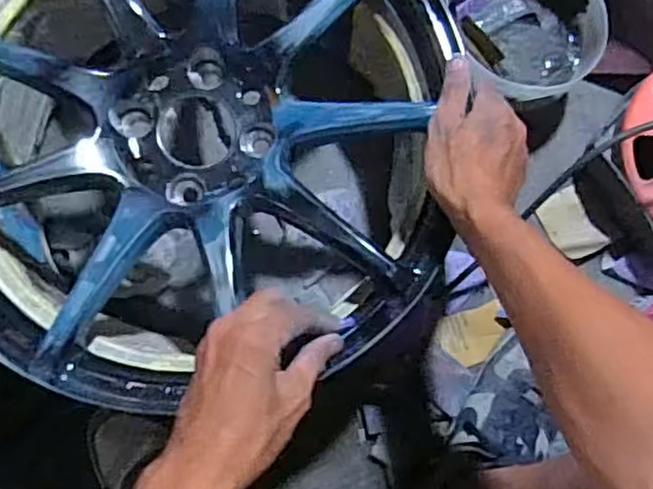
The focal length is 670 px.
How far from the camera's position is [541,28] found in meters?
0.689

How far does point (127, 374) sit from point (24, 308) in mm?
93

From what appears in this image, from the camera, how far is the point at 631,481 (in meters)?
0.300

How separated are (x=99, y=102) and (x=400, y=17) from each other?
24.8 centimetres

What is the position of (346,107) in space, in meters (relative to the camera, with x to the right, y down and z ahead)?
(0.016, -0.104, 0.519)

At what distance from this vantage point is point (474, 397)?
2.142 feet

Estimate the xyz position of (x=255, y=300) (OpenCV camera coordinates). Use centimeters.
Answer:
(-4.5, 3.7, 44.4)

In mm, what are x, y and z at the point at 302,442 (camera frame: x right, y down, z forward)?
(-22, 196, 662)

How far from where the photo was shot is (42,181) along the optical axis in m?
0.528

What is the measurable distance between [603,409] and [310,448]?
1.283 ft

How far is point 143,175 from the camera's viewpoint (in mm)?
541

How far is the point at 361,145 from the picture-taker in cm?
71.1

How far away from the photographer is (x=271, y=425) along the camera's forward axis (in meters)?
0.394

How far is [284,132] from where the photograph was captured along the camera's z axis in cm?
52.8

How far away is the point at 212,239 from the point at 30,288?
5.89 inches

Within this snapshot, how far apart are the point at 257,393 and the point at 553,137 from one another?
0.478m

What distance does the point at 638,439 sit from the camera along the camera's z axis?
12.02 inches

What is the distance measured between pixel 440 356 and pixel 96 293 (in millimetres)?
337
